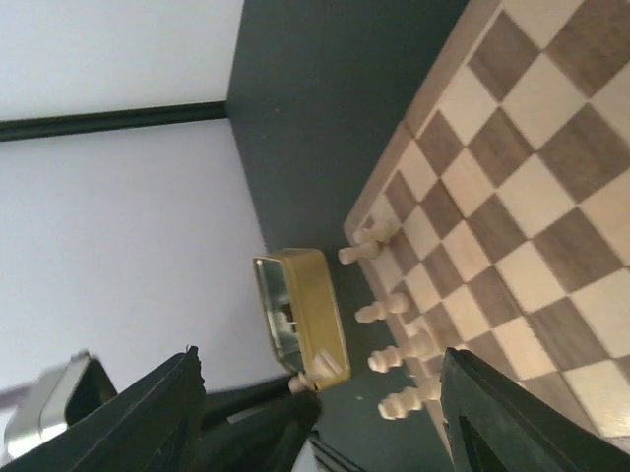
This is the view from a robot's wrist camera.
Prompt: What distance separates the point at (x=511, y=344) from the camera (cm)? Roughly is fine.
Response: approx. 21 centimetres

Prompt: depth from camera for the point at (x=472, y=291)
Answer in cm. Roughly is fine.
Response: approx. 23 centimetres

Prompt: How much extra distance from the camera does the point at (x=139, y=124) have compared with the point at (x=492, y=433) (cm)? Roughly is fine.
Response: approx. 75 centimetres

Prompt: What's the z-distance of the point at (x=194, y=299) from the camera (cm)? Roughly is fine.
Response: approx. 77 centimetres

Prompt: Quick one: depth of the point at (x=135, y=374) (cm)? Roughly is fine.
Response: approx. 71 centimetres

